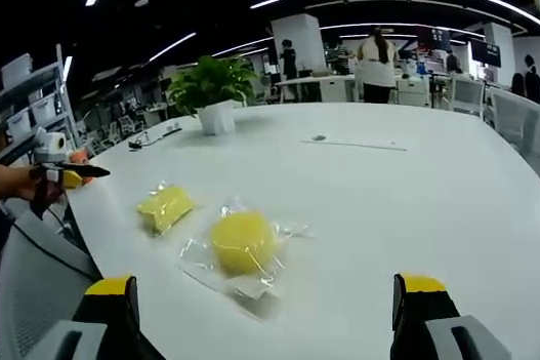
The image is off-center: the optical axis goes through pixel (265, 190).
What is the position of the potted plant expressed in the camera frame? Axes: x forward, y left, z up. Answer in m. -> (0.762, 0.200, 0.360)
